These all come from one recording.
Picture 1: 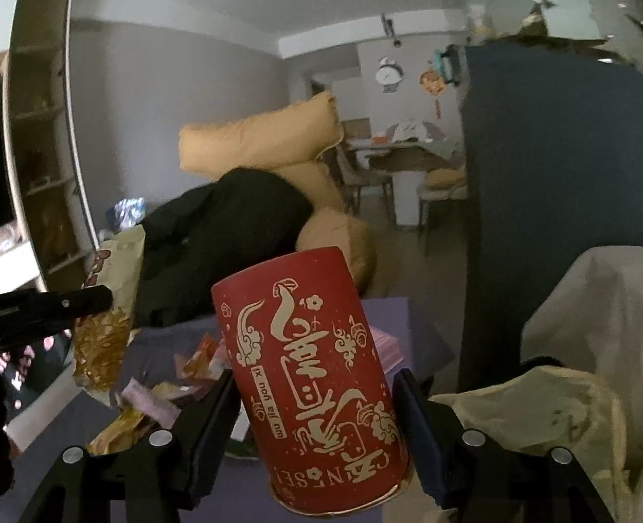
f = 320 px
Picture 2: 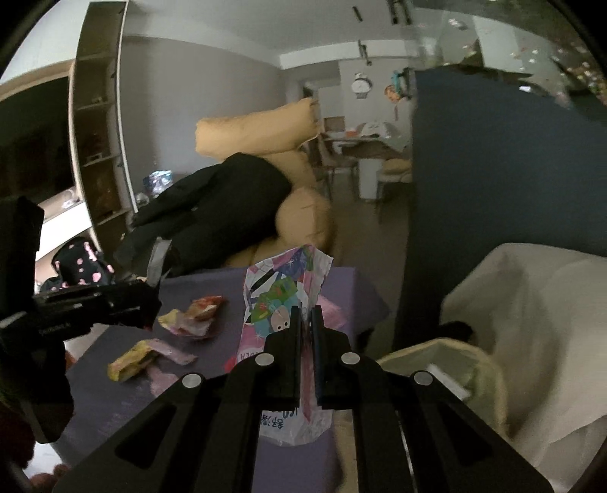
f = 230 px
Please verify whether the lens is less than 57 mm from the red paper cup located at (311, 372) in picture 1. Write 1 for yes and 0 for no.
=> 0
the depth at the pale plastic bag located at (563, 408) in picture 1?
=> The camera is 234 mm from the pale plastic bag located at (563, 408) in picture 1.
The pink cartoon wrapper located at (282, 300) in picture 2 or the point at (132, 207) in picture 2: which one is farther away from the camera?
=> The point at (132, 207) in picture 2, it's more distant.
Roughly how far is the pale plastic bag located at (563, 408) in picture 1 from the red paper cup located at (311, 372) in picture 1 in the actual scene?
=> My estimate is 316 mm.
